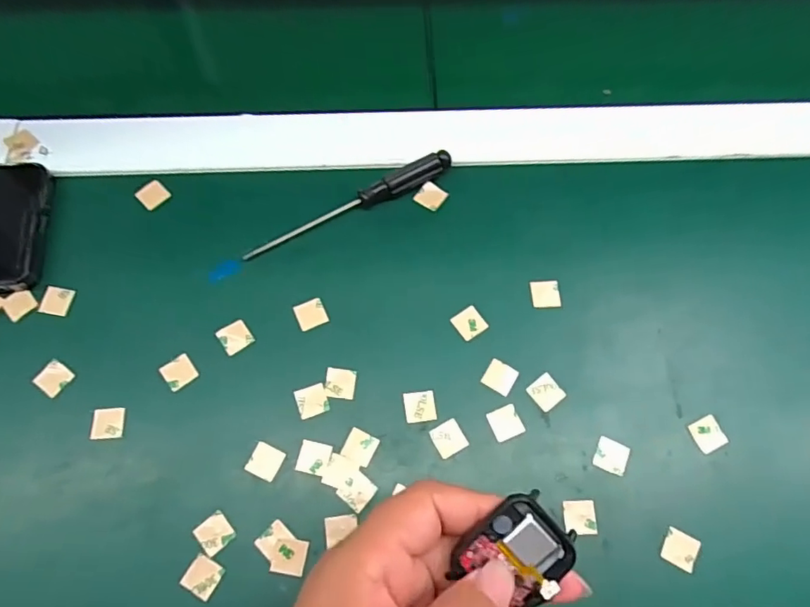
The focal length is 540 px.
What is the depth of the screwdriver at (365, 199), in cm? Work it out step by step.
Opposite edges: (243, 260), (451, 156)
Actual span across the view ≈ 13.6 cm
Span in pixels = √((451 - 243)² + (260 - 156)²) = 233 px
Distance = focal length × actual span / span in pixels = 540 × 13.6 / 233 = 31.5 cm
